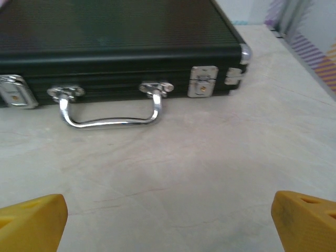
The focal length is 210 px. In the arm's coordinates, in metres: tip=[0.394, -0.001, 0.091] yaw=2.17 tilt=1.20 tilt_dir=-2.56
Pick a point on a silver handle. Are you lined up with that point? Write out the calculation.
Silver handle: pixel (111, 122)
Going straight down, the gripper lands at: (164, 246)
Error right in the picture ≈ -0.055 m
Error up in the picture ≈ 0.113 m
Picture right, in the arm's axes = (cos(yaw), sin(yaw)) = (cos(2.17), sin(2.17)) = (-0.564, 0.826)
Picture up, in the arm's axes = (-sin(yaw), cos(yaw)) = (-0.826, -0.564)
Move = error right × picture right + error up × picture up = -0.055 × (-0.564, 0.826) + 0.113 × (-0.826, -0.564) = (-0.062, -0.109) m
Target = tip + move = (0.394, -0.001) + (-0.062, -0.109) = (0.332, -0.110) m
Length of the move = √((-0.062)² + (-0.109)²) = 0.125 m
Lined up (within 0.02 m)? 0.125 ≥ 0.02, so no
